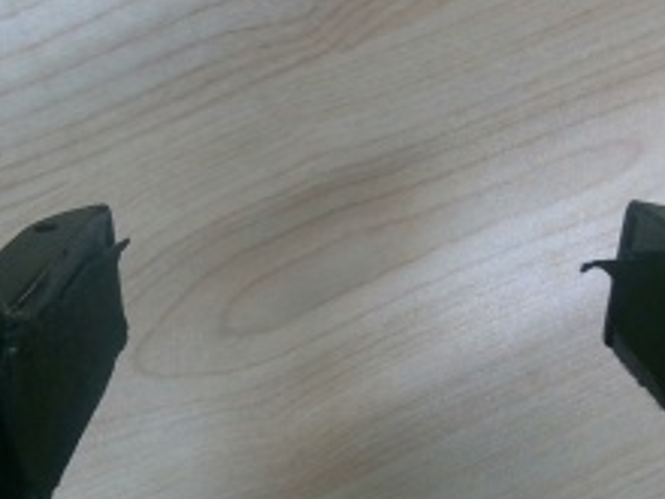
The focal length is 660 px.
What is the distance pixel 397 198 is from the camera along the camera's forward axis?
0.151 m

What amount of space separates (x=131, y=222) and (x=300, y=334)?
4.6 centimetres

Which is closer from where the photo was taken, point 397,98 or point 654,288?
point 654,288

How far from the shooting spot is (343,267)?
0.497 ft

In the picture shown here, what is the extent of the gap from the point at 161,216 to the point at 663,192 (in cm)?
11.6

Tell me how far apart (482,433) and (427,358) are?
0.076ft

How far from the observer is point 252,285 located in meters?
0.151

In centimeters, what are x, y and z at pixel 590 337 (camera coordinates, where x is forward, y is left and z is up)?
(15.7, -6.1, -2.1)

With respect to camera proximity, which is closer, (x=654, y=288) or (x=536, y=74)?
(x=654, y=288)

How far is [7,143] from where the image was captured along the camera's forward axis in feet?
0.471

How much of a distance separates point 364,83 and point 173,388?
83 mm

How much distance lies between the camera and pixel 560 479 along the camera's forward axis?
0.160 meters

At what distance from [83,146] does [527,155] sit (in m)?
0.100

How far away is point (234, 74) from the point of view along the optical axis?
14.5cm

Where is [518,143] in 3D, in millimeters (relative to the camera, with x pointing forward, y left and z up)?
(151, -42, 24)

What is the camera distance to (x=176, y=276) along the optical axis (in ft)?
0.490

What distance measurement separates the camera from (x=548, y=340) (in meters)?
0.157

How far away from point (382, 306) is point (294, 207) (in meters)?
0.031

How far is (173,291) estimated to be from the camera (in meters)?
0.150

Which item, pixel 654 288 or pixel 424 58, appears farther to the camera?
pixel 424 58

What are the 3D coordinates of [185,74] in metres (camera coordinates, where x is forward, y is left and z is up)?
(0.144, 0.033, 0.039)
